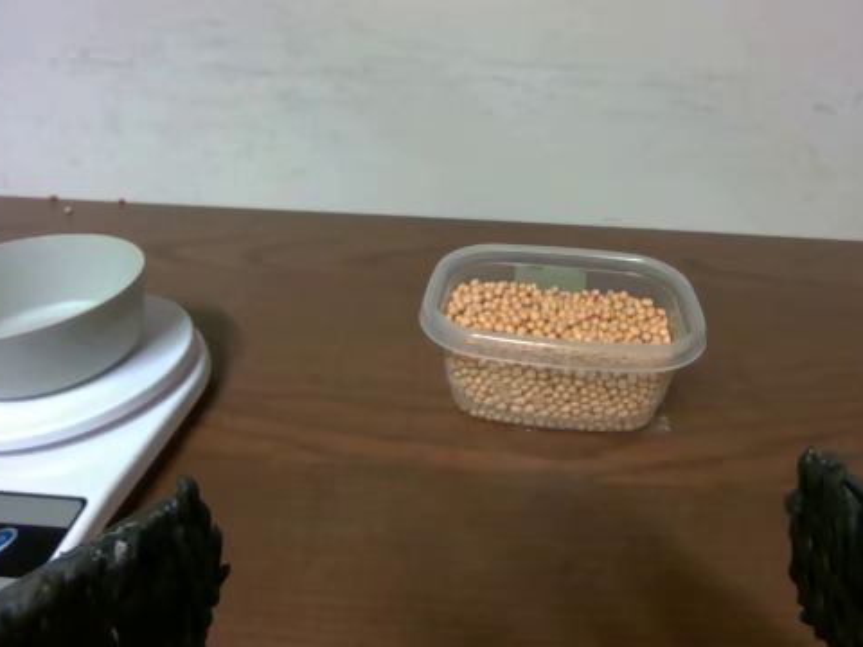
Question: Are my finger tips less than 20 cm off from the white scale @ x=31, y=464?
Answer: No

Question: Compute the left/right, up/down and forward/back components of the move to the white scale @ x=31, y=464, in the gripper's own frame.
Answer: The gripper should go 22.4 cm to the left, 11.0 cm down and 15.4 cm forward.

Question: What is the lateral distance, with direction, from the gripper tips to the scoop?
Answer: For the scoop: 28.2 cm to the left.

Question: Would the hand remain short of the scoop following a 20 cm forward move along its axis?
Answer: Yes

